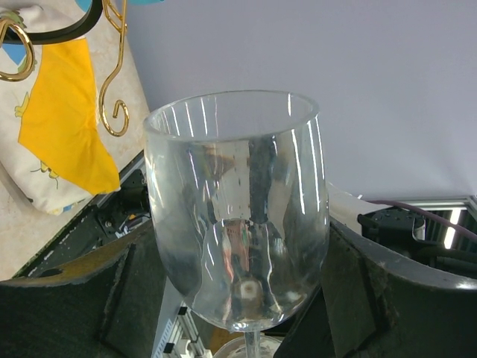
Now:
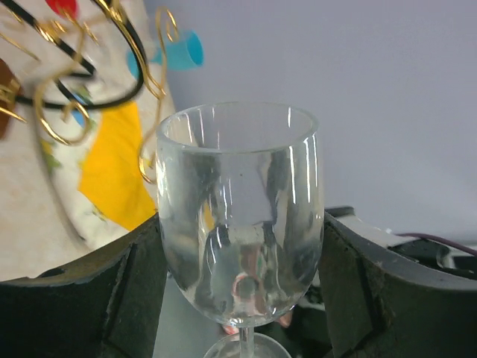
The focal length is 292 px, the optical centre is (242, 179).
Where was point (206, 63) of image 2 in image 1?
[167, 0]
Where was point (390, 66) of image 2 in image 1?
[365, 20]
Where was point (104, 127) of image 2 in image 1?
[45, 66]
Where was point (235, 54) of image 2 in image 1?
out of view
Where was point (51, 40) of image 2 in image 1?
out of view
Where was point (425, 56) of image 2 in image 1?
[401, 11]
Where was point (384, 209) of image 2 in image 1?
[345, 168]
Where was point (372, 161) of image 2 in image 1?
[339, 120]
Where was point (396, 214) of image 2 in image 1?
[356, 173]
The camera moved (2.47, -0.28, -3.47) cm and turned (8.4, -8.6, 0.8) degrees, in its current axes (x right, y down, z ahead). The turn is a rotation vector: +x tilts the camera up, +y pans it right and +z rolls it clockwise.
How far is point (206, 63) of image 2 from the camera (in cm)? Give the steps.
Same point in image 1: (167, 0)
Lens distortion: small
Corrected for the turn = (167, 0) rotated by (-8.4, 8.6, -0.8) degrees = (214, 59)
Disparity in x = 214 - 206 = 8 px, too small to triangulate
Depth by eye ~ 84.8 cm
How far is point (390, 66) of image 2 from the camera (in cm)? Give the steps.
Same point in image 1: (365, 20)
Lens distortion: small
Corrected for the turn = (365, 20) rotated by (-8.4, 8.6, -0.8) degrees = (408, 60)
Disparity in x = 408 - 390 = 18 px
Pixels from centre = 408 - 242 = 166 px
Depth = (focal length * move right - pixels from centre * move ahead) / disparity = (292 * 2.47 - 166 * (-3.47)) / 18 = (721.24 - (-576.02)) / 18 = 1297.26 / 18 = 72.1 cm
